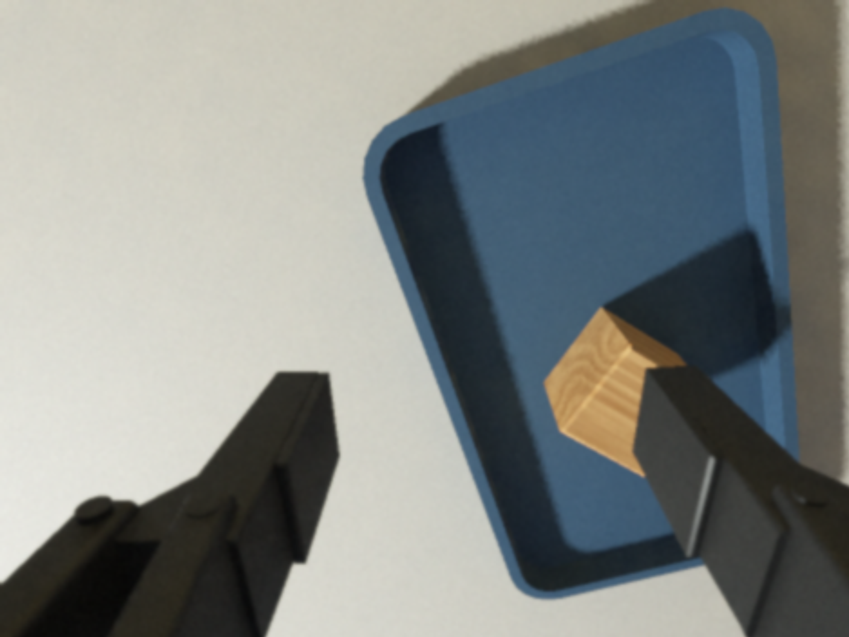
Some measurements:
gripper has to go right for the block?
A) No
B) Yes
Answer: B)
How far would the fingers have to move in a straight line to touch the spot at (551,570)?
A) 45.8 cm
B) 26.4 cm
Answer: B)
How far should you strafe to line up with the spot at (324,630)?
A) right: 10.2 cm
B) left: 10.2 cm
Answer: B)
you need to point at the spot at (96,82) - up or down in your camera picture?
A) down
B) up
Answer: B)
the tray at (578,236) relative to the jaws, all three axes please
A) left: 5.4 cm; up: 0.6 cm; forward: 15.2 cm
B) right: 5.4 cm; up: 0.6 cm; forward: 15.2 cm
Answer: B)
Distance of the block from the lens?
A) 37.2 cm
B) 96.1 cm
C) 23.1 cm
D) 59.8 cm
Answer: C)
